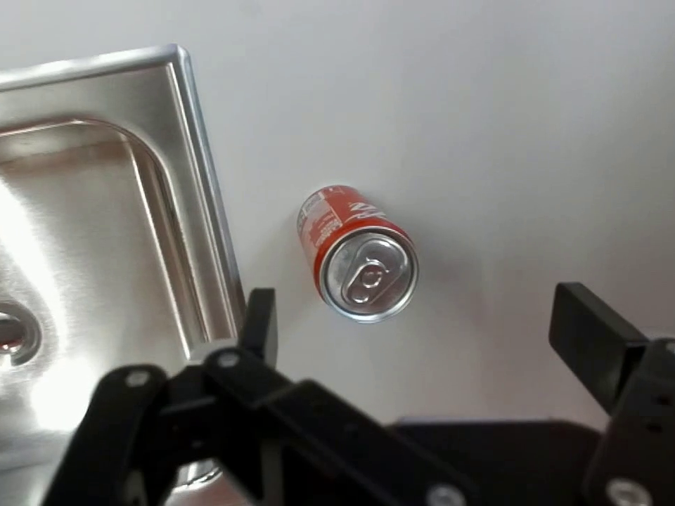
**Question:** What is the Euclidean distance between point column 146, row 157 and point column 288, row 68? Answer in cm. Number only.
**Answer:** 10.9

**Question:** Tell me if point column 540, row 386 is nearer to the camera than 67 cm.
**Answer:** Yes.

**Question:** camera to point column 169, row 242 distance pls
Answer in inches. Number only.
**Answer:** 14.3

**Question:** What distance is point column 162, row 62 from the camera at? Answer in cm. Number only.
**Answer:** 31.1

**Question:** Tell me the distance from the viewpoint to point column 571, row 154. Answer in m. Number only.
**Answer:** 0.381

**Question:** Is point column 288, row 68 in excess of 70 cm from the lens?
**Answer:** No.

